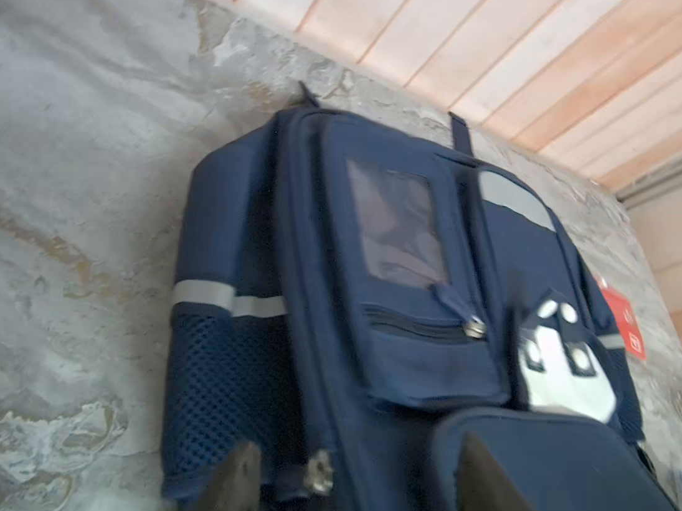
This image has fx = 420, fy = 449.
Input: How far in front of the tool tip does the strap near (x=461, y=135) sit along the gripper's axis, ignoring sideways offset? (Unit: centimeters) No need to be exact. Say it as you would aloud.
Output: Forty-two centimetres
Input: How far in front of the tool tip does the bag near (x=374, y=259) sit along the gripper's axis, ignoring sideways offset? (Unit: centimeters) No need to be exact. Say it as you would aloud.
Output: Fifteen centimetres
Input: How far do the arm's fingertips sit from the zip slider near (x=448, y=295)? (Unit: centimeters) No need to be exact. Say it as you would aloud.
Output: Nineteen centimetres
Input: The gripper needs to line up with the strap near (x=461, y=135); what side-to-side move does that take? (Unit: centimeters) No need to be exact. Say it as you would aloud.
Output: Thirteen centimetres right
